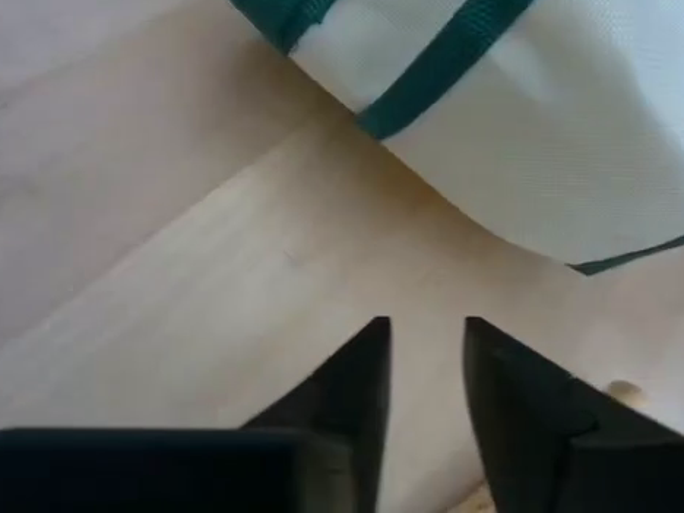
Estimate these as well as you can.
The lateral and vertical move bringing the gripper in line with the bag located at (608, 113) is 4.0 cm right and 4.9 cm up.
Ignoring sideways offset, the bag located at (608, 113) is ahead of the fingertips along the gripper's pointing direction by 1.3 cm.
